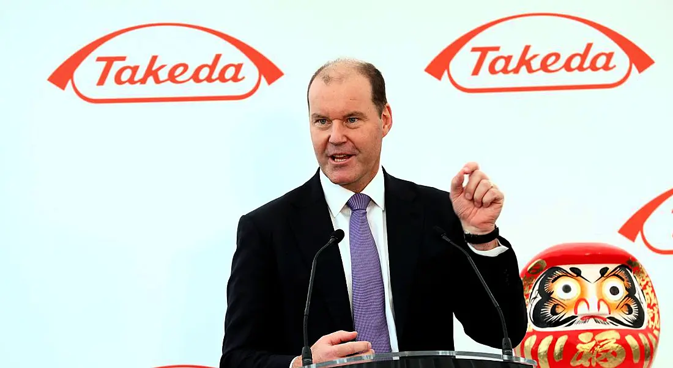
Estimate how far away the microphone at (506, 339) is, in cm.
677.4
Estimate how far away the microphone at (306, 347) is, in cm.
672.4
